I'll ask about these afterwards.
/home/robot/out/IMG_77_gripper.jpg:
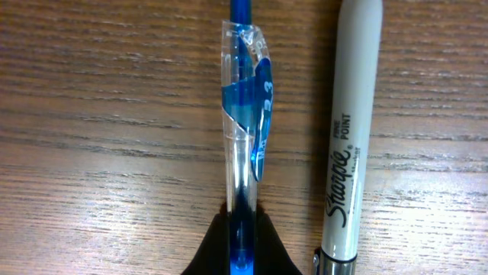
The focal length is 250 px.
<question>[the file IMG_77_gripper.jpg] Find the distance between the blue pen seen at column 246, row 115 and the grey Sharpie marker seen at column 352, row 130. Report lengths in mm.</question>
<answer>32</answer>
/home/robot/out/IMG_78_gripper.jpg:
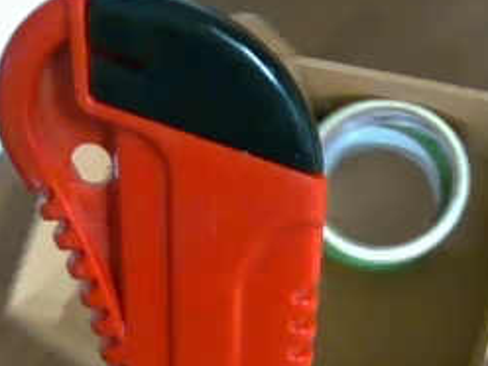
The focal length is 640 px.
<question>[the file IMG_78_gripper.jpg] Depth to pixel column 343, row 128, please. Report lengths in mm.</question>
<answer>367</answer>
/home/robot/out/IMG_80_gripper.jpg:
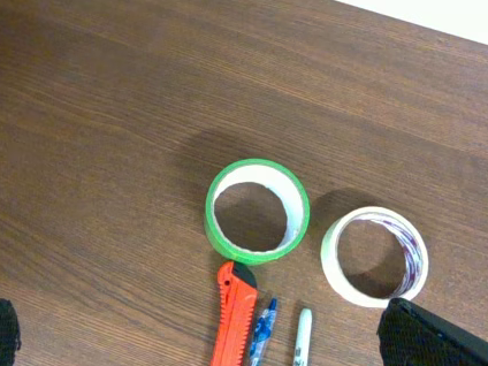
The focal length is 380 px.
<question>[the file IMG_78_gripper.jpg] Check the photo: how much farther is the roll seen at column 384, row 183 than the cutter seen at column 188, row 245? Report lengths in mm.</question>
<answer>355</answer>
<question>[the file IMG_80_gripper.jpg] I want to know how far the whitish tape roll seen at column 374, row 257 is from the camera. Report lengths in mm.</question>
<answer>377</answer>
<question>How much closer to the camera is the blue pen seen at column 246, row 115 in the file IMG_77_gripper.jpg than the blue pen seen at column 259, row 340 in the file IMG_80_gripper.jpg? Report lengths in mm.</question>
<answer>253</answer>
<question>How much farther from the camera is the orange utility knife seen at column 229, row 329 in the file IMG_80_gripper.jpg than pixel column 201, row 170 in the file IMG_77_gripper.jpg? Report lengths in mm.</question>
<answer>234</answer>
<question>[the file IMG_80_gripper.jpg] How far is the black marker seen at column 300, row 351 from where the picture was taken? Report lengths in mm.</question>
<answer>332</answer>
